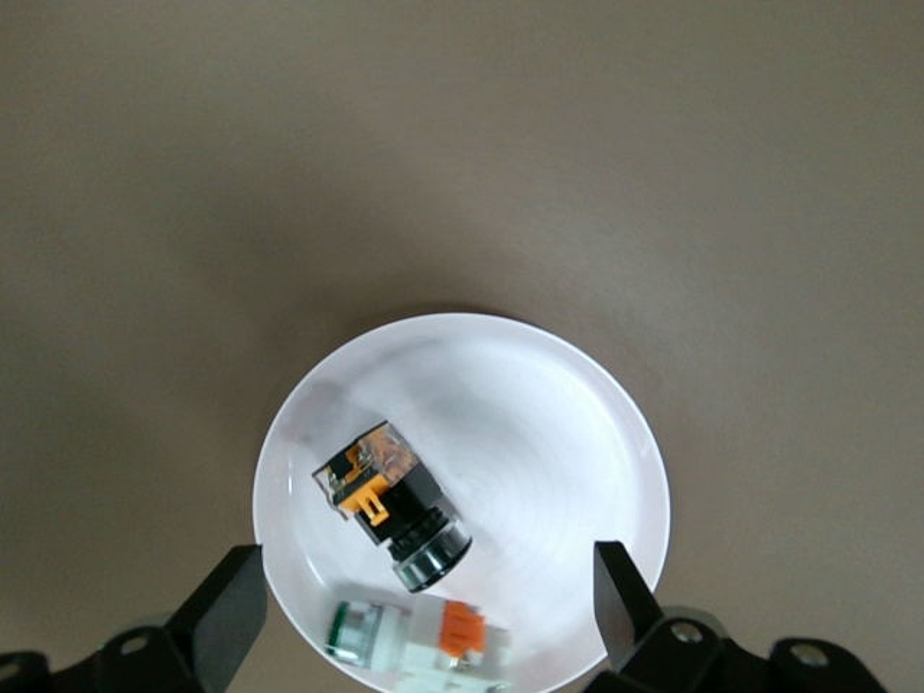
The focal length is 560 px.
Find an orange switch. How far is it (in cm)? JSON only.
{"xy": [390, 506], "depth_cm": 22.6}
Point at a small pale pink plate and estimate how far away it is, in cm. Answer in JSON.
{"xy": [549, 433], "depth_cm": 25.3}
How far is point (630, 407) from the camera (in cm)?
24.1
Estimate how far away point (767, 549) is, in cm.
26.1
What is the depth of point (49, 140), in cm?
24.8
